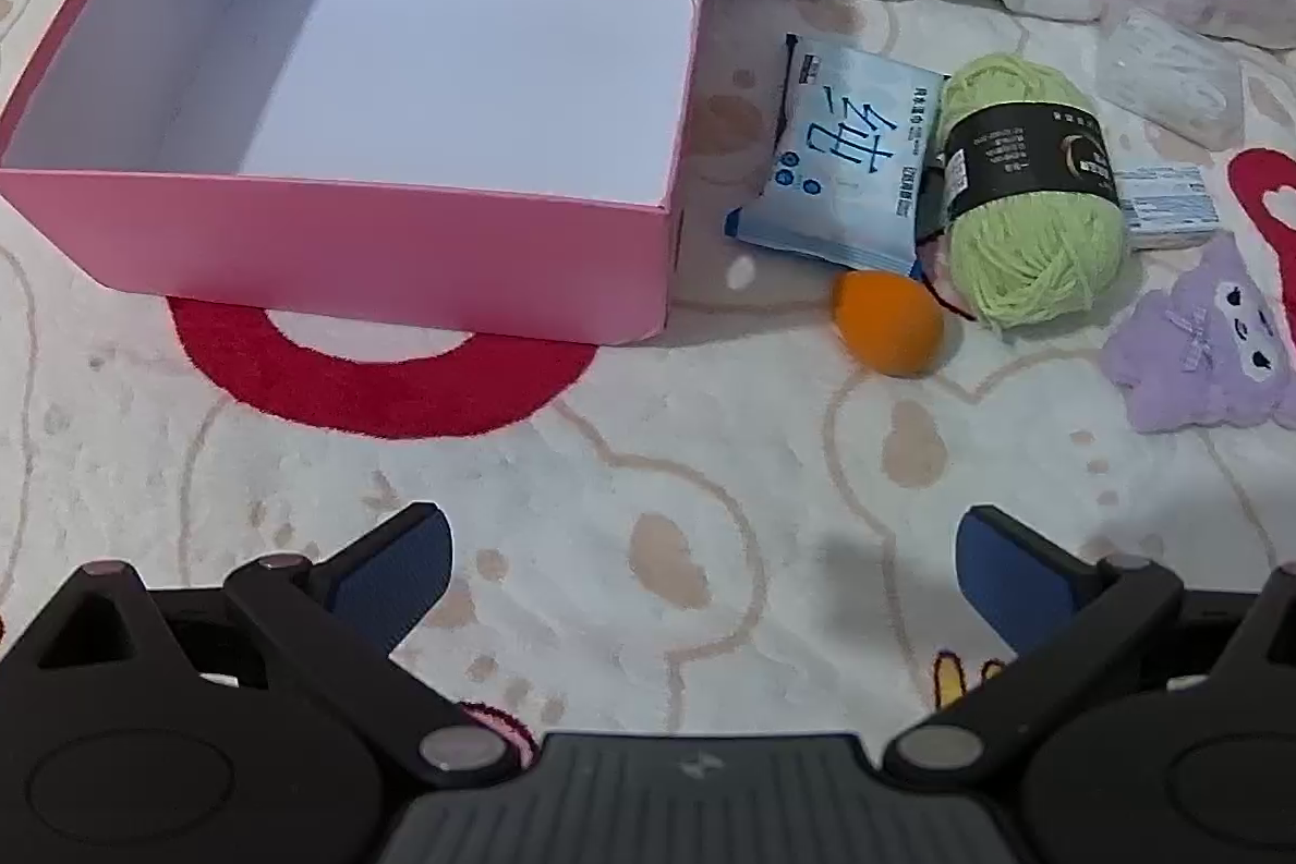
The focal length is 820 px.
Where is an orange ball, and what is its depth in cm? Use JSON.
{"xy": [889, 324], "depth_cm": 31.7}
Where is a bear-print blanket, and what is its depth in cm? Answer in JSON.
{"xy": [688, 458], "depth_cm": 31.2}
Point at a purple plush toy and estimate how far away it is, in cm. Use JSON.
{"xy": [1206, 343], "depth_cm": 30.8}
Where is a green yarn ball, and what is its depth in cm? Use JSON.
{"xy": [1031, 207], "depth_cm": 29.9}
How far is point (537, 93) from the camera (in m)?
0.378
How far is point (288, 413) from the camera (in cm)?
30.5
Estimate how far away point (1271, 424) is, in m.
0.323
